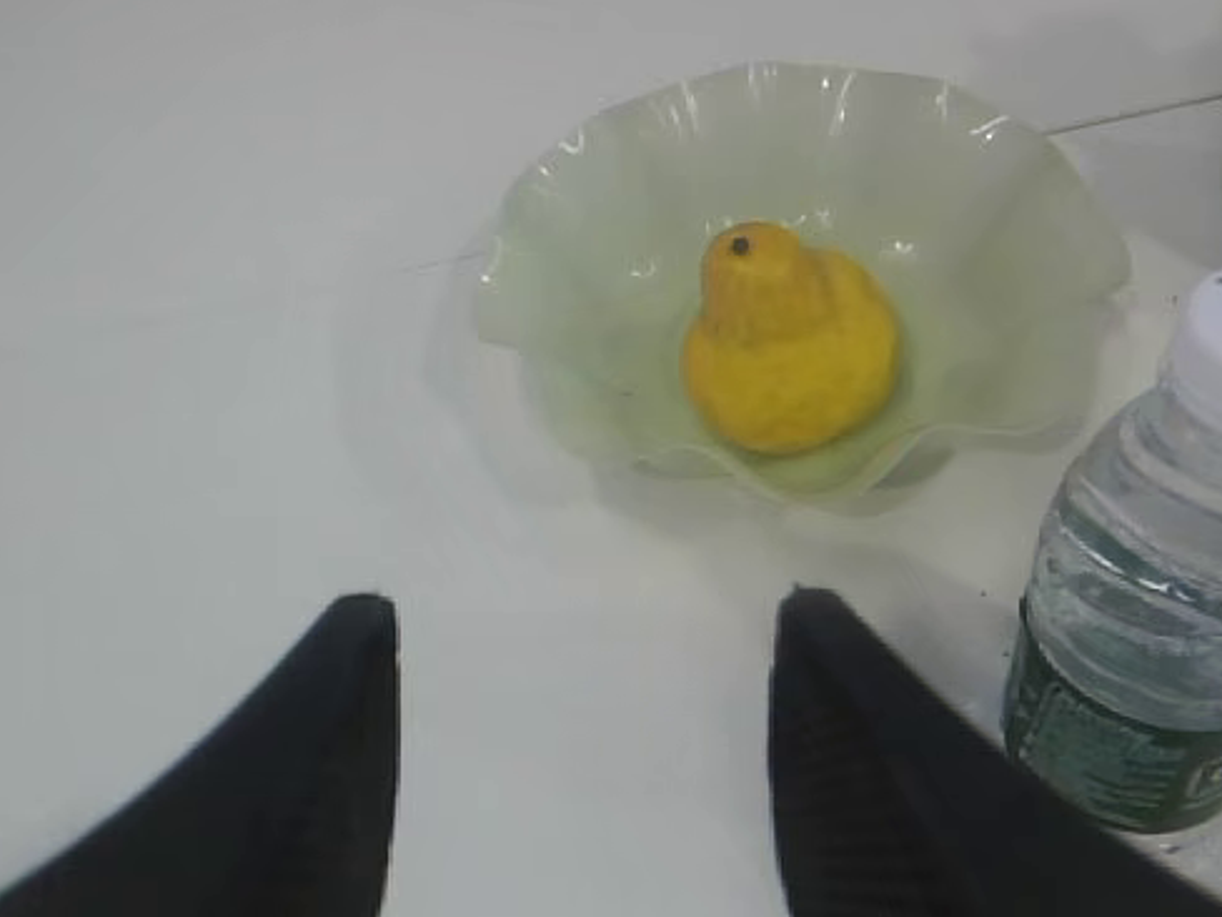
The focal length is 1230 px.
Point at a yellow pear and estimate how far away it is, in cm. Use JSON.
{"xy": [790, 352], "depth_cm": 39.6}
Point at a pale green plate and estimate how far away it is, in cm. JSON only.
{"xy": [995, 251], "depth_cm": 45.9}
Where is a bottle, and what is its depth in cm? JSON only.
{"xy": [1185, 602], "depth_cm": 25.3}
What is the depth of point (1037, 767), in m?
0.314
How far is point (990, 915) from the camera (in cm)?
6.9
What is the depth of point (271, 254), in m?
0.550
